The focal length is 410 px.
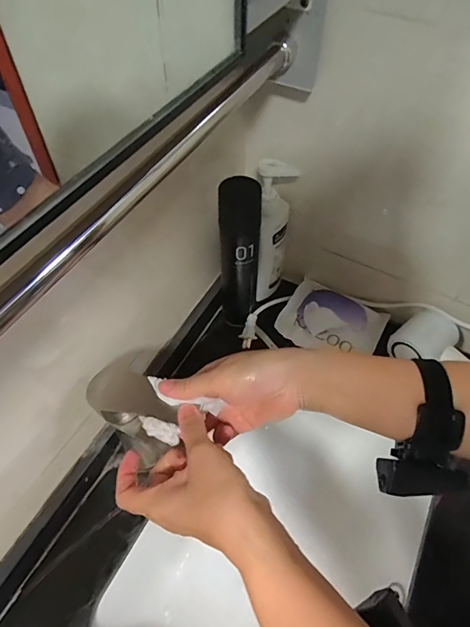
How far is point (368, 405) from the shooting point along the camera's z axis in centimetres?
34.4

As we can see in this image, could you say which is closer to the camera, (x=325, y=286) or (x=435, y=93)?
(x=435, y=93)

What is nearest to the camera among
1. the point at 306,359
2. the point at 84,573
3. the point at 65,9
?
the point at 306,359

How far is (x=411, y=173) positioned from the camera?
0.48 meters

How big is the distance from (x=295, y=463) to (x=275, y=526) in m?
0.37

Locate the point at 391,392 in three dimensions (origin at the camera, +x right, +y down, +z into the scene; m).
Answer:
(0.130, 0.066, 0.342)

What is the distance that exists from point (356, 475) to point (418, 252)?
332 millimetres

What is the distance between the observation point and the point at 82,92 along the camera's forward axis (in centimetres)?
64.1

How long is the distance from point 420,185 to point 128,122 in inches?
17.33

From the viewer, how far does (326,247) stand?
62.2cm

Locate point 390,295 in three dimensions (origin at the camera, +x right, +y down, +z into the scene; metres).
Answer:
(0.234, -0.028, 0.617)

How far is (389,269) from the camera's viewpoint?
0.59 m

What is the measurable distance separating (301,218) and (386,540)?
46.9 cm

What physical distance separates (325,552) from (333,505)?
0.205 feet

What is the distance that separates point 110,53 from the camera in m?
0.57

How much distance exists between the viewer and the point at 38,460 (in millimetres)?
469

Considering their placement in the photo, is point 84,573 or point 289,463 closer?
point 84,573

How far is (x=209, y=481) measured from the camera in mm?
293

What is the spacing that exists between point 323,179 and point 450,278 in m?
0.21

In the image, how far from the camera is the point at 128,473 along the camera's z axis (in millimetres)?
359

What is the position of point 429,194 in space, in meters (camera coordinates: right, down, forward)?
(0.231, -0.141, 0.486)

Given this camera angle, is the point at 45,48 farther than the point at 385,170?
Yes

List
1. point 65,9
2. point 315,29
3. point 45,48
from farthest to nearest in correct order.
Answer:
1. point 45,48
2. point 65,9
3. point 315,29
